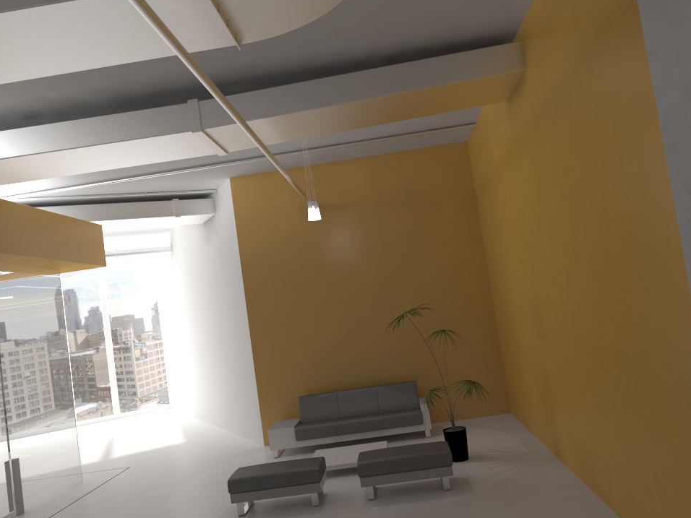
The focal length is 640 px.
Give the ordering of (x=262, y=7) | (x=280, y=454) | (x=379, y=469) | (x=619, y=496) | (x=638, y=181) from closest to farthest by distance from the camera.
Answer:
1. (x=638, y=181)
2. (x=262, y=7)
3. (x=619, y=496)
4. (x=379, y=469)
5. (x=280, y=454)

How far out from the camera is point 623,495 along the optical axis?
513cm

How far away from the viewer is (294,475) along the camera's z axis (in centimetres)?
683

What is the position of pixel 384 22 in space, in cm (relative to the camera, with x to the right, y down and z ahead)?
(34, -210, 569)

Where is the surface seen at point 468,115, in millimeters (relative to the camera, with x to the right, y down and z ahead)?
(1744, -2037, 9097)

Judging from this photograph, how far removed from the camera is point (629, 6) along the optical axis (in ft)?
12.1

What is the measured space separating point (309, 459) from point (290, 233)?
4.45 meters

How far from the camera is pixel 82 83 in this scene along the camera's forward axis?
6.10 meters

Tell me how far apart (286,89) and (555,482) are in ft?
15.7

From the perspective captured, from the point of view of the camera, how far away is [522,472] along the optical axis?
6.96m

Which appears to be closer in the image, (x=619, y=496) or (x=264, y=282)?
(x=619, y=496)

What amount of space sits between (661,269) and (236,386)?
9072 millimetres

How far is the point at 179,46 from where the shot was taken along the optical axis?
155 inches

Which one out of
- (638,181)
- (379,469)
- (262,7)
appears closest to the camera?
(638,181)

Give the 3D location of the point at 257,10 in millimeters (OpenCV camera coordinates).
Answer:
(-591, -1673, 4322)

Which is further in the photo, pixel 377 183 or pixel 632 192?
pixel 377 183

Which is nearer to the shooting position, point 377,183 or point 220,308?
point 377,183

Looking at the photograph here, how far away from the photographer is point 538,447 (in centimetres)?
791

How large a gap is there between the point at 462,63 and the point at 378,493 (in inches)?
181

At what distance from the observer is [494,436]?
29.0 ft

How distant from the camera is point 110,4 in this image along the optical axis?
3.99m

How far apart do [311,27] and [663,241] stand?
344cm

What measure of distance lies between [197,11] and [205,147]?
2958mm
